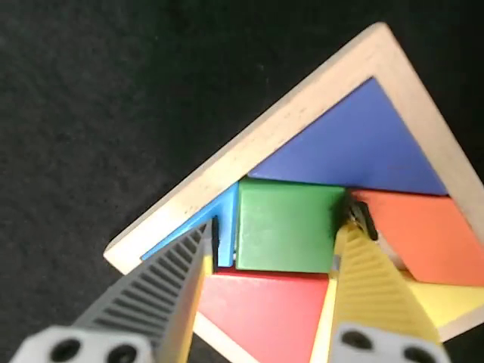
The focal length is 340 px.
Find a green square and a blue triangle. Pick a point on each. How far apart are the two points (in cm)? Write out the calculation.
Green square: pixel (288, 219), depth ≈ 11.4 cm
Blue triangle: pixel (360, 145), depth ≈ 10.3 cm
Offset across the image ≈ 3.1 cm
Depth offset = 11.4 - 10.3 = 1.1 cm
Distance = √(offset across the image² + depth offset²) = √(3.1² + 1.1²) = 3.3 cm
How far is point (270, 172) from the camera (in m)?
0.108
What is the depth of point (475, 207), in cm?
11.1
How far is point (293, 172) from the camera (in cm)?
10.8
